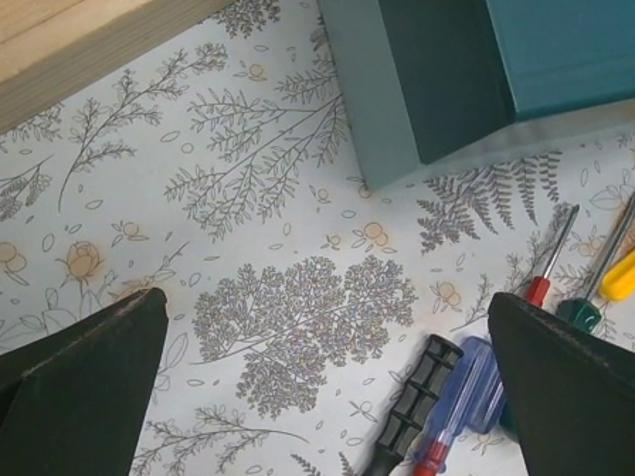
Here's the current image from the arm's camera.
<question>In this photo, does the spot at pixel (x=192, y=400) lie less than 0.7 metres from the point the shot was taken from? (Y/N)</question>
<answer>Y</answer>
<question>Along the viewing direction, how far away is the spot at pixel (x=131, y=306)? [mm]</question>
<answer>128</answer>
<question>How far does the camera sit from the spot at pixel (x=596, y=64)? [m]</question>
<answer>0.189</answer>
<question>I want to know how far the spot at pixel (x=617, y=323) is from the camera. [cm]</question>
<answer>36.9</answer>
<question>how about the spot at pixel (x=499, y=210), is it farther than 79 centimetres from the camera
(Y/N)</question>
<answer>N</answer>
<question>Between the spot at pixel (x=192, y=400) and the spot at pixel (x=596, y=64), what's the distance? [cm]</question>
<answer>25.2</answer>
